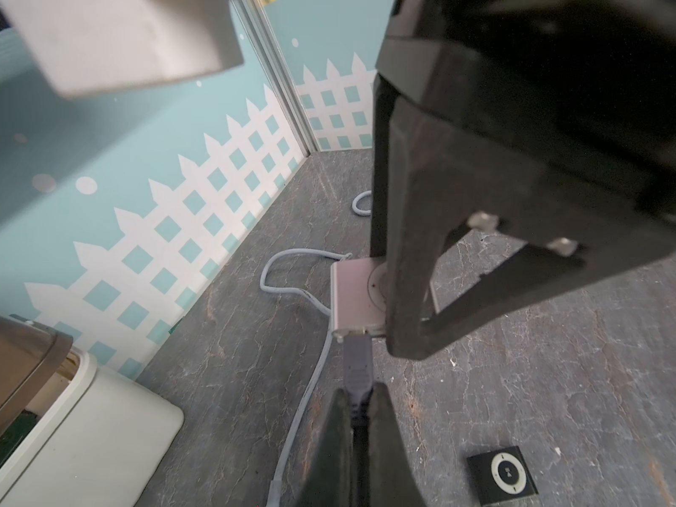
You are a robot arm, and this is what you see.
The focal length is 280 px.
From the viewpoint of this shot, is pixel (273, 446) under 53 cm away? yes
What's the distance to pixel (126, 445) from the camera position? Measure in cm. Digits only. 28.6
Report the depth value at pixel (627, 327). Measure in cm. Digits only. 23.8
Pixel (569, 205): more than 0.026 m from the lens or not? yes
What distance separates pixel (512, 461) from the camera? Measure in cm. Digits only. 20.7
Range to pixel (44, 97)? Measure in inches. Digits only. 13.8
